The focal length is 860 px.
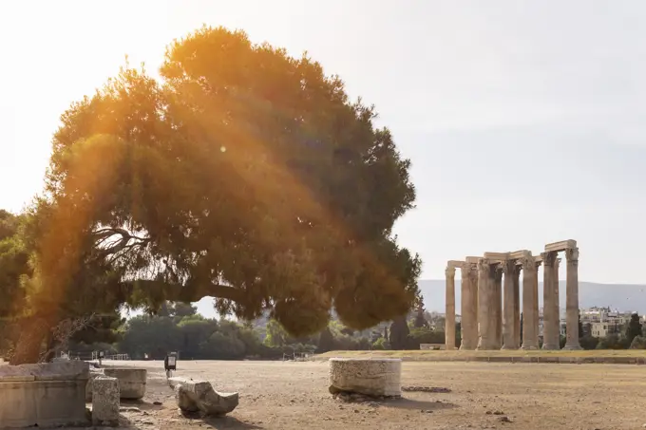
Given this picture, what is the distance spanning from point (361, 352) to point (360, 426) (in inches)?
2060

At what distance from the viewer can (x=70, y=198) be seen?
1773 centimetres

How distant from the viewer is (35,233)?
17.8 meters

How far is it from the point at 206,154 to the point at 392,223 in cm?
562

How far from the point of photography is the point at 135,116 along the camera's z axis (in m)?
18.6

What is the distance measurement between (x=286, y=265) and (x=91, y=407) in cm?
495

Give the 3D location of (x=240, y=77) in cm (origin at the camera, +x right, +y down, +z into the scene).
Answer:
(-185, -311, 1941)

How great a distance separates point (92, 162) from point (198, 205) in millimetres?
2260

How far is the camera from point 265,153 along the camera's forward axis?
60.5 ft

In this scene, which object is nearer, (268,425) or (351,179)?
(268,425)

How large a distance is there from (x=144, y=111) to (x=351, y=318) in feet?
22.7

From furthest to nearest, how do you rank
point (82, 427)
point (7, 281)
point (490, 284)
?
point (490, 284)
point (7, 281)
point (82, 427)

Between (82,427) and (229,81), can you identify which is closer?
(82,427)

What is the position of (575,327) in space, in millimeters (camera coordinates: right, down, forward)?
(17804, 7913, 60719)

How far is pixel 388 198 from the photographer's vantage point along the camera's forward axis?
821 inches

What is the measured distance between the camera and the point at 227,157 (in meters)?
17.7

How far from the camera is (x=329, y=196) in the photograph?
19453mm

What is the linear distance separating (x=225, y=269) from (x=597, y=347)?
191 feet

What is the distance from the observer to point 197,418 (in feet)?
56.6

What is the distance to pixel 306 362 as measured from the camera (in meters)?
65.0

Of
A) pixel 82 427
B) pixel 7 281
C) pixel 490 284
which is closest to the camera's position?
pixel 82 427

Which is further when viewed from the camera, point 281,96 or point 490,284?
point 490,284

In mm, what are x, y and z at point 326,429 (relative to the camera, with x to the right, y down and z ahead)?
(59, 3818, 15297)
